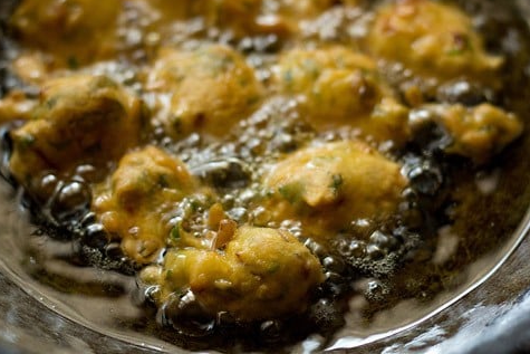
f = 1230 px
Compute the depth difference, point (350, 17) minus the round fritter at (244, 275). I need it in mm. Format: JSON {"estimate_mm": 95}
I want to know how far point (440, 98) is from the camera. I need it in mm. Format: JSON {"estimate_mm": 424}
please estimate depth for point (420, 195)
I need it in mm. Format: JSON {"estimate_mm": 397}
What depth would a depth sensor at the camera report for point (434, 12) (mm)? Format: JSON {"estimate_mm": 441}
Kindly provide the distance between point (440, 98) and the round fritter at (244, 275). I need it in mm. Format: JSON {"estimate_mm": 109}
